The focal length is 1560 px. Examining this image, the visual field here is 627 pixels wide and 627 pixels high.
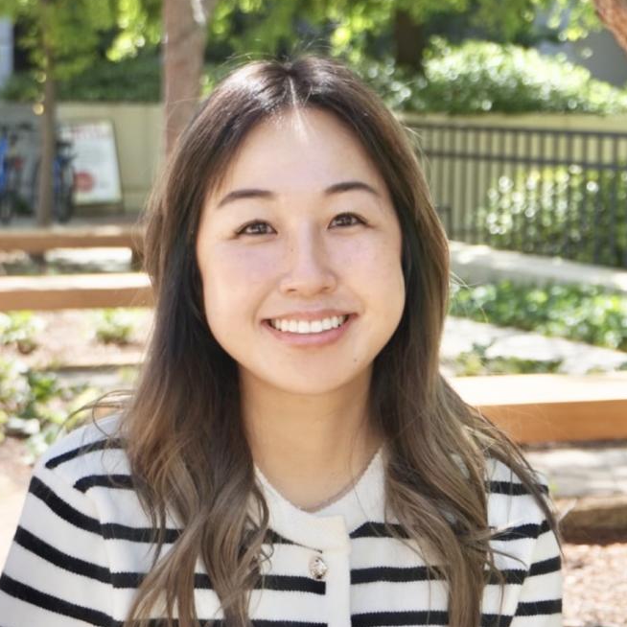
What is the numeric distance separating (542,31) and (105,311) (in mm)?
15955

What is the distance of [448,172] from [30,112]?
7.81 meters

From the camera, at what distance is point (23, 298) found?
7.92 meters

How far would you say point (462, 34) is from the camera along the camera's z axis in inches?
990

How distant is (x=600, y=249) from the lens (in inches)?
513

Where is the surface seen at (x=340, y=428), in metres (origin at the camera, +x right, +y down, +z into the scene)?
(0.04, 0.17, 2.26)

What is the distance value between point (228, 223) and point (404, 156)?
0.27 metres

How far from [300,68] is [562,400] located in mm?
2545

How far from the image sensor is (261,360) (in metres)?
2.11

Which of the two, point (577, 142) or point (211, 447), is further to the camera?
point (577, 142)

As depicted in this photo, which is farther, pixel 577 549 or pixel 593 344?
pixel 593 344

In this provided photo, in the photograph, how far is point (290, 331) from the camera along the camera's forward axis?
2.09 metres

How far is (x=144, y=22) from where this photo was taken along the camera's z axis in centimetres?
1388

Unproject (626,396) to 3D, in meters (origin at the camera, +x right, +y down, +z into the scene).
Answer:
(0.93, 0.25, 4.64)

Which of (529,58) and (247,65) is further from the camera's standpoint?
(529,58)

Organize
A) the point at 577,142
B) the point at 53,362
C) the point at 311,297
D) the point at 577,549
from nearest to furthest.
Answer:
the point at 311,297
the point at 577,549
the point at 53,362
the point at 577,142

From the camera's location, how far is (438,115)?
16.9m

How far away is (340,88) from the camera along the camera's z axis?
2.16 m

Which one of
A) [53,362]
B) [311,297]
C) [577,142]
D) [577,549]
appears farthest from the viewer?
[577,142]

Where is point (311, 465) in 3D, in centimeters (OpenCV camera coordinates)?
(0, 22, 224)

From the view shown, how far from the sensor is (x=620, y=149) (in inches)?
641

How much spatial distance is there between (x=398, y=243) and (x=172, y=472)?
449mm

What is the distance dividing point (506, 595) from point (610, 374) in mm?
3066
